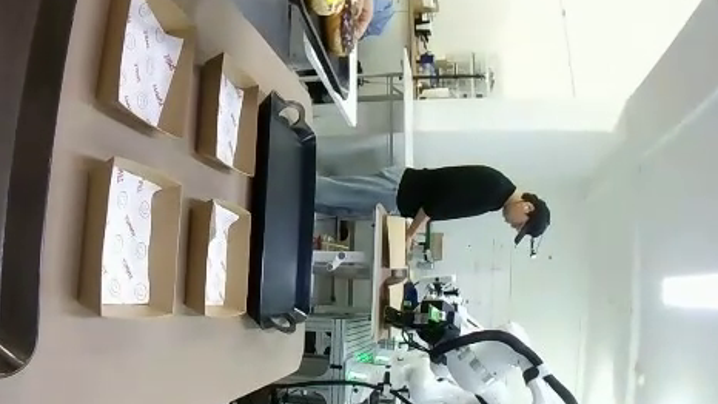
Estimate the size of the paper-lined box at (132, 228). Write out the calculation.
True span ≈ 15.1 cm
Edges: (124, 316), (138, 166)
Apparent span = sqrt((138 - 124)^2 + (316 - 166)^2) = 151 px
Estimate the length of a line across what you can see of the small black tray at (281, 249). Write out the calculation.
True span ≈ 41.6 cm
Edges: (277, 328), (288, 102)
Apparent span = sqrt((288 - 277)^2 + (328 - 102)^2) = 226 px
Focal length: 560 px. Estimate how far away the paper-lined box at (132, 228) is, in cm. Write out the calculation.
Distance = focal length * true span / apparent span = 560 * 15.1 / 151 = 56.0 cm
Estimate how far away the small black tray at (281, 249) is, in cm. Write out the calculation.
Distance = focal length * true span / apparent span = 560 * 41.6 / 226 = 103.1 cm
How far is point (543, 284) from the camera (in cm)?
443.1
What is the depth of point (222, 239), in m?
0.78
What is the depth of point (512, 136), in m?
4.04
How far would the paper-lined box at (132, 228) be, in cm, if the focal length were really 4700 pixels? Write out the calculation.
Distance = focal length * true span / apparent span = 4700 * 15.1 / 151 = 470.0 cm
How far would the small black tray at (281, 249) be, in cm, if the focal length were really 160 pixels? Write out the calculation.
Distance = focal length * true span / apparent span = 160 * 41.6 / 226 = 29.5 cm
